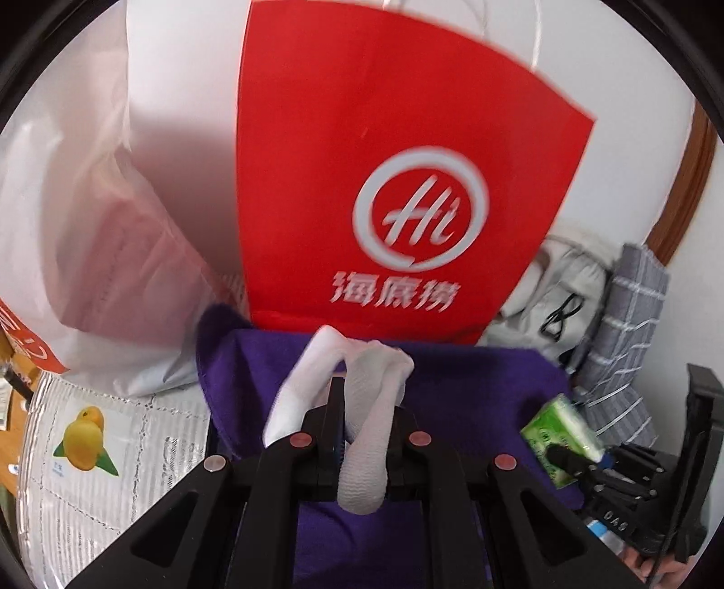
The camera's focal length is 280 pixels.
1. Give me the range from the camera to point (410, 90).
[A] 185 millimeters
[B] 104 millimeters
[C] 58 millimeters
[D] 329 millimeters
[B] 104 millimeters
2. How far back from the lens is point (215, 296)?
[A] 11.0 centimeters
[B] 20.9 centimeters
[B] 20.9 centimeters
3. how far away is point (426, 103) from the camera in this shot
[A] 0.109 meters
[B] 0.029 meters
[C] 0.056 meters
[A] 0.109 meters
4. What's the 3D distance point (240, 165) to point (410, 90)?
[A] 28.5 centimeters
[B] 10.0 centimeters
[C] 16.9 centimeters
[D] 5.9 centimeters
[B] 10.0 centimeters
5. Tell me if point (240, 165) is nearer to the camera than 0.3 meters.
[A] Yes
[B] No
[A] Yes
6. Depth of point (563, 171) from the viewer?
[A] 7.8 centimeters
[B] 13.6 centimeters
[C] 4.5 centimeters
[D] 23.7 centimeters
[B] 13.6 centimeters
